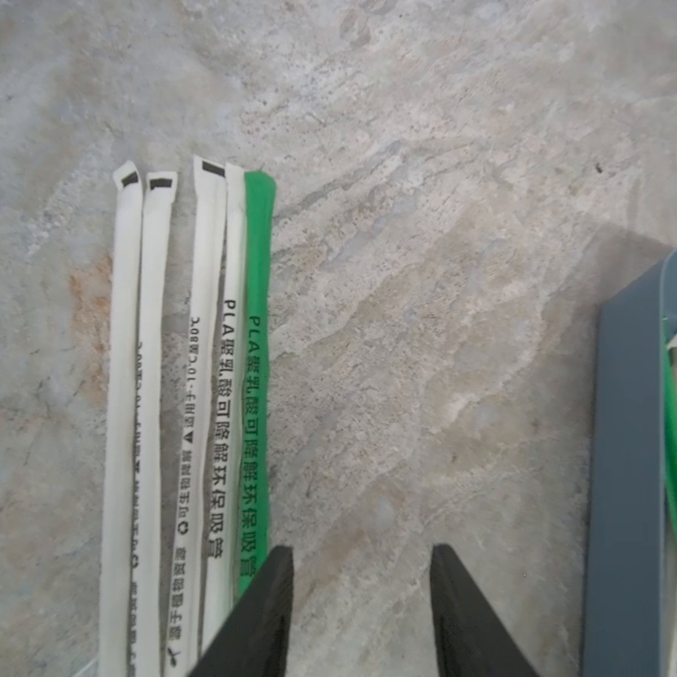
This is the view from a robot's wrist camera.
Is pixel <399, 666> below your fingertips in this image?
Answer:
Yes.
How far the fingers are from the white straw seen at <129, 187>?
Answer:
About 0.164m straight-line.
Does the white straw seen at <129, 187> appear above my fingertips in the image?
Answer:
Yes.
